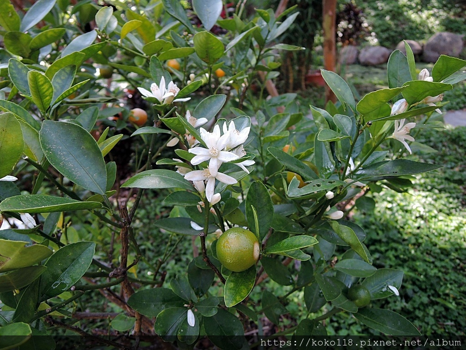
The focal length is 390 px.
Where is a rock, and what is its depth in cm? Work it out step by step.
Position in the image: (373, 55)
Edge pixels: (358, 58), (391, 53)
Span in the image = sqrt((391 - 358)^2 + (58 - 53)^2) = 33 px
Actual span: about 26.8 cm
Distance from the camera = focal length * actual span / span in the image = 390 * 26.8 / 33 = 316.7 cm
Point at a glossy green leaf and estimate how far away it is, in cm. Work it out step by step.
Position in the image: (74, 155)
Edge pixels: (43, 121), (105, 187)
Span in the image = sqrt((105 - 43)^2 + (187 - 121)^2) = 91 px
Actual span: about 6.6 cm
Distance from the camera = focal length * actual span / span in the image = 390 * 6.6 / 91 = 28.3 cm
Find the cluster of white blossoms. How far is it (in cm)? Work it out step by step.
Position in the image: (215, 156)
Edge pixels: (200, 193), (231, 121)
Span in the image = sqrt((231 - 200)^2 + (193 - 121)^2) = 78 px
Actual span: about 5.6 cm
Distance from the camera = focal length * actual span / span in the image = 390 * 5.6 / 78 = 28.0 cm
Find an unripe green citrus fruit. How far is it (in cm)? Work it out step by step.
Position in the image: (237, 249)
Edge pixels: (235, 227), (240, 271)
Span in the image = sqrt((240 - 235)^2 + (271 - 227)^2) = 44 px
Actual span: about 3.2 cm
Distance from the camera = focal length * actual span / span in the image = 390 * 3.2 / 44 = 28.4 cm
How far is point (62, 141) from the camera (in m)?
0.28
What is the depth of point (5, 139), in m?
0.26
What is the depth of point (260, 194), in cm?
31.1
